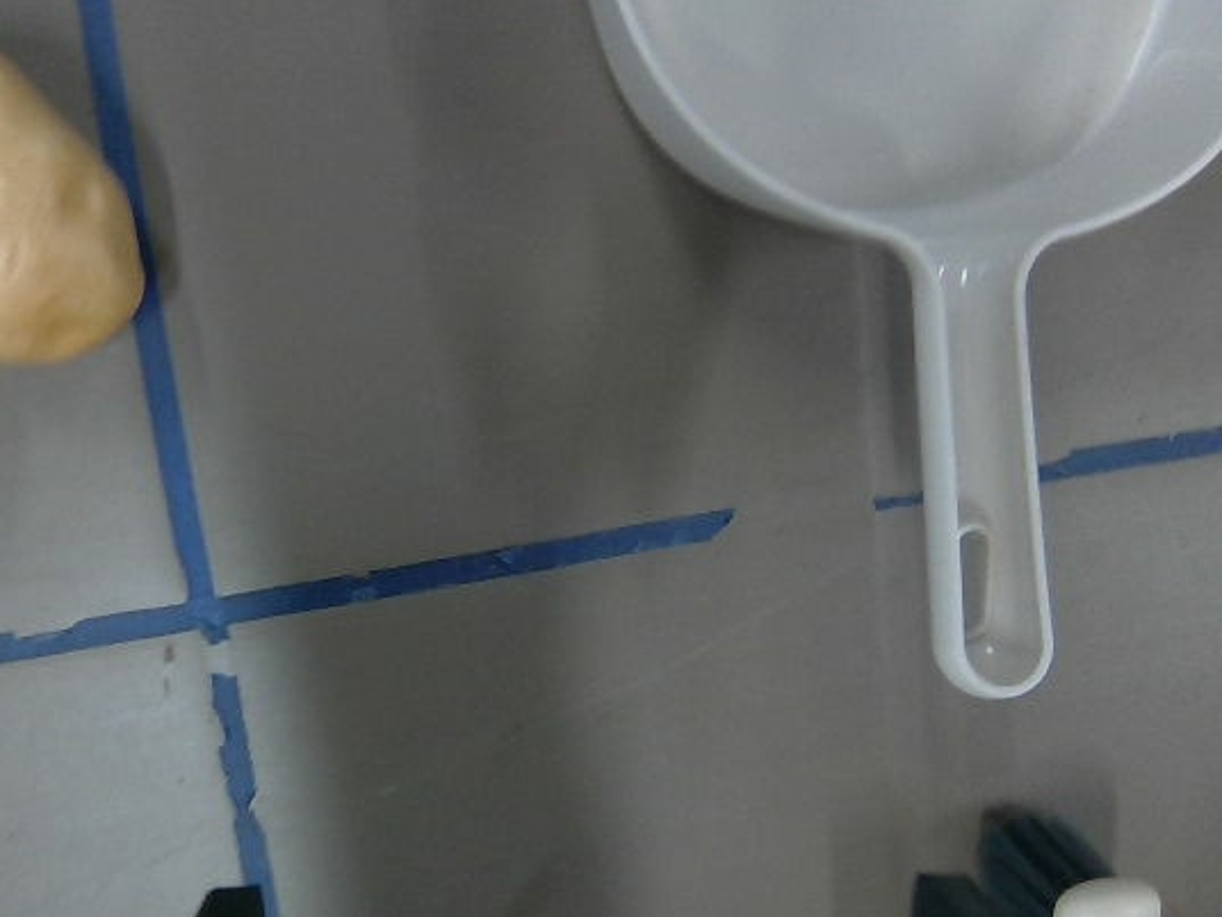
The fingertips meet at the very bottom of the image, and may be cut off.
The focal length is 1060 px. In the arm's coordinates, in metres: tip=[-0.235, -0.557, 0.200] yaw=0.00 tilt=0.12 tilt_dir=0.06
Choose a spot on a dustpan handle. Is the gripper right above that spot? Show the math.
Dustpan handle: at (976, 418)
Spot straight below the gripper: (466, 633)
Error right in the picture ≈ 0.144 m
Error up in the picture ≈ 0.072 m
Picture right, in the arm's axes = (cos(yaw), sin(yaw)) = (cos(0.00), sin(0.00)) = (1.000, 0.000)
Picture up, in the arm's axes = (-sin(yaw), cos(yaw)) = (0.000, 1.000)
Move = error right * picture right + error up * picture up = 0.144 * (1.000, 0.000) + 0.072 * (0.000, 1.000) = (0.144, 0.072) m
New position = tip + move = (-0.235, -0.557) + (0.144, 0.072) = (-0.091, -0.485) m
Distance to move = sqrt(0.144^2 + 0.072^2) = 0.161 m
Lined up (within 0.02 m)? 0.161 >= 0.02, so no
